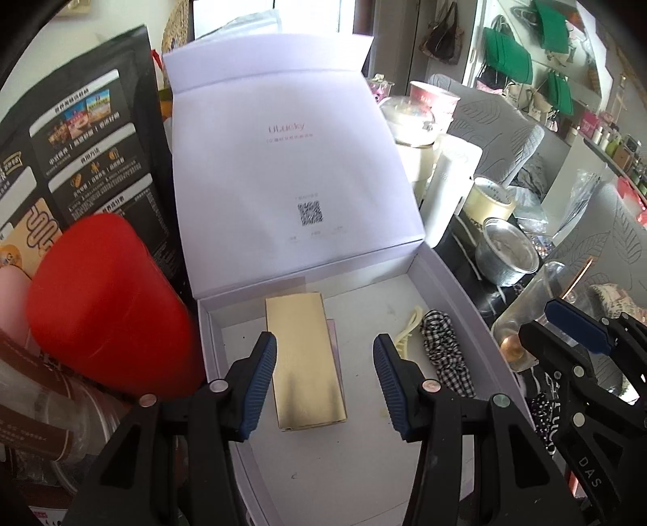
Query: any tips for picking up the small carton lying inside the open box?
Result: grip it gently by its long sides
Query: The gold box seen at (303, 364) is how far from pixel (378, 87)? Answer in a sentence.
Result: The vector from pixel (378, 87) to the gold box seen at (303, 364) has a length of 65.1cm.
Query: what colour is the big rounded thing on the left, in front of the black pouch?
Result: bright red
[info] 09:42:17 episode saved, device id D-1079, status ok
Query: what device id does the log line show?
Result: the device id in the log is D-1079.
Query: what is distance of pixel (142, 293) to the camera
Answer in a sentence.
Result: The estimated depth of pixel (142, 293) from the camera is 11.3cm.
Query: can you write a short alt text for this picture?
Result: a robot gripper reaches over an open box on a cluttered table.
